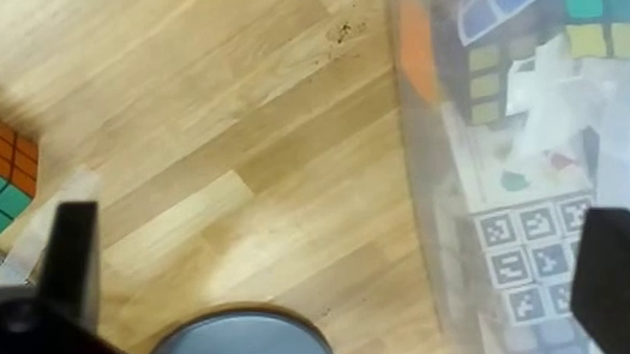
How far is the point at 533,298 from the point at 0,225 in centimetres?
27.7

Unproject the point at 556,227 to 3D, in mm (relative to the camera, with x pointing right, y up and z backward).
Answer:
(110, -23, -433)

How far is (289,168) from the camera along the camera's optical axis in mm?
574

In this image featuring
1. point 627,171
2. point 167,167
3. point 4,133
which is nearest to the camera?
point 627,171

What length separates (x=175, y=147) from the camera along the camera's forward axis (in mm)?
543

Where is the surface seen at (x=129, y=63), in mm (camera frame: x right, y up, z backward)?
(-109, 67, -504)

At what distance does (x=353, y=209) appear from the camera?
1.982 ft

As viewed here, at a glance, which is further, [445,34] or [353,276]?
[353,276]

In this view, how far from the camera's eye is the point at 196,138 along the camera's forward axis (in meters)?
0.544

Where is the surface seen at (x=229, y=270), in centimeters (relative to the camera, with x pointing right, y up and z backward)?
(-5.9, -6.4, -60.8)

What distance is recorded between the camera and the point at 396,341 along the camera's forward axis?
68.1cm

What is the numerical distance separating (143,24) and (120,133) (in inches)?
2.88

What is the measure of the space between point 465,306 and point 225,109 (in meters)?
0.185

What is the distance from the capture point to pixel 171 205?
22.29 inches

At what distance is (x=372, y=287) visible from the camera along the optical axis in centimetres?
64.6

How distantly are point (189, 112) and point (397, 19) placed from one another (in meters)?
0.135

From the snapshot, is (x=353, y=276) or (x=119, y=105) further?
(x=353, y=276)

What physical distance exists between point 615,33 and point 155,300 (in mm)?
368

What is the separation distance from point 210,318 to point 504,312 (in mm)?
246

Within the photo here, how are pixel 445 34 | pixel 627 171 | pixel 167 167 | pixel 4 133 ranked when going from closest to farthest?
pixel 627 171 → pixel 445 34 → pixel 4 133 → pixel 167 167

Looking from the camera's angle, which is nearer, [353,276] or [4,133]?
[4,133]

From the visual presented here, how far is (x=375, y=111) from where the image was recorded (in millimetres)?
565

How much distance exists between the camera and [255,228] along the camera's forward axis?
0.594 meters
